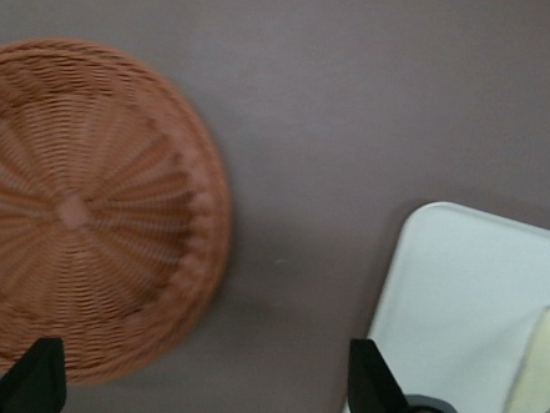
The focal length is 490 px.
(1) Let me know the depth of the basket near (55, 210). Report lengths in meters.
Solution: About 0.437 m from the camera.
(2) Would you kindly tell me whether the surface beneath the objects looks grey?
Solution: Yes, it does
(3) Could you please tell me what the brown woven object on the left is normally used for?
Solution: Holding or serving items
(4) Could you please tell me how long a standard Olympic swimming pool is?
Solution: 50 metres
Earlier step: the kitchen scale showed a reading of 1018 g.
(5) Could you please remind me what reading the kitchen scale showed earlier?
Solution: The kitchen scale showed 1018 g.
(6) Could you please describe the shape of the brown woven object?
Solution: It appears to be round, though part of it is out of view.
